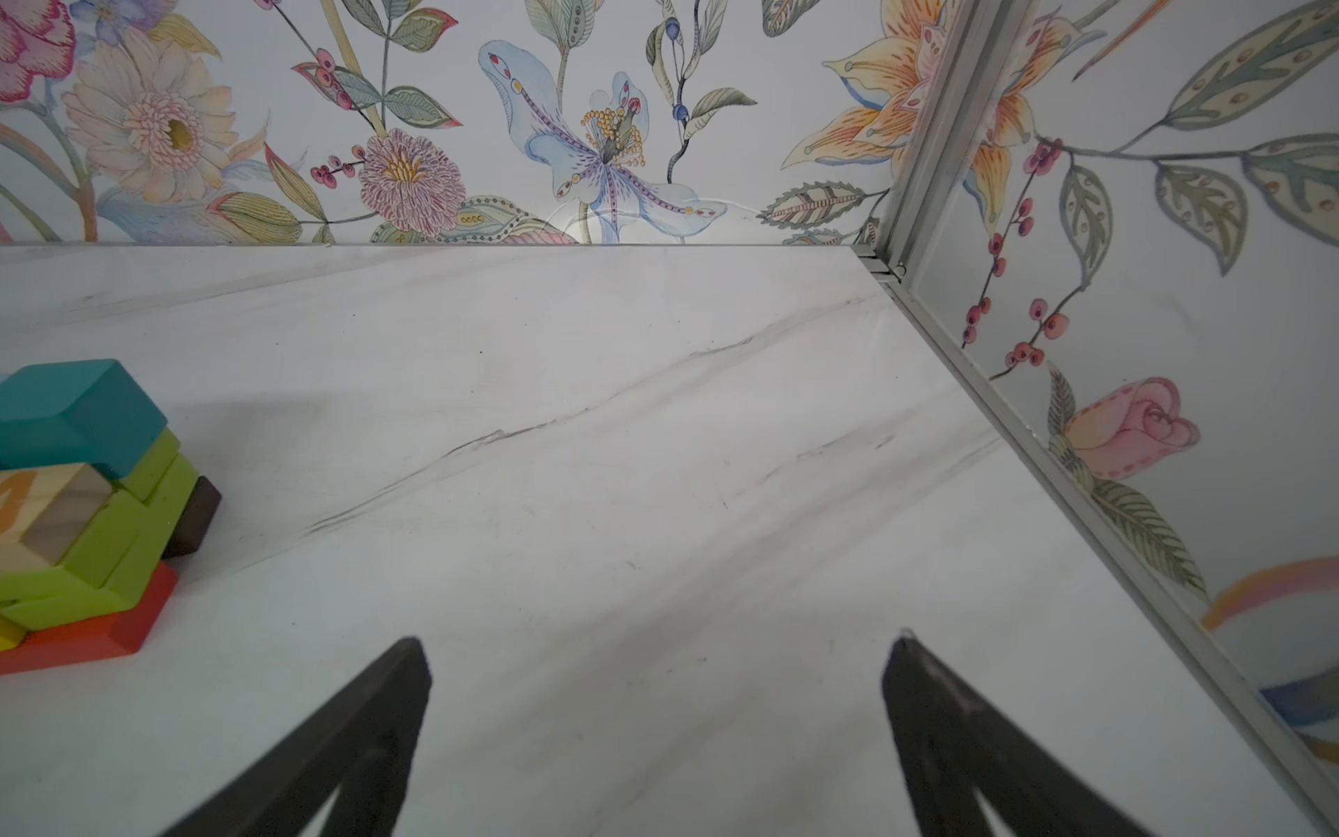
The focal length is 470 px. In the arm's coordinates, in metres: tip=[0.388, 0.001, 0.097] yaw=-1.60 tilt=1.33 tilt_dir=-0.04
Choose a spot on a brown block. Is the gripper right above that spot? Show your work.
Brown block: at (196, 518)
Spot straight below the gripper: (638, 783)
Error right in the image ~ -0.194 m
Error up in the image ~ 0.085 m
Image right, in the arm's axes = (cos(yaw), sin(yaw)) = (cos(-1.60), sin(-1.60)) = (-0.029, -1.000)
Image up, in the arm's axes = (-sin(yaw), cos(yaw)) = (1.000, -0.029)
Move = error right * image right + error up * image up = -0.194 * (-0.029, -1.000) + 0.085 * (1.000, -0.029) = (0.091, 0.192) m
Goal = tip + move = (0.388, 0.001) + (0.091, 0.192) = (0.479, 0.193) m
Length of the move = sqrt(0.091**2 + 0.192**2) = 0.212 m
Lined up (within 0.02 m)? 0.212 >= 0.02, so no
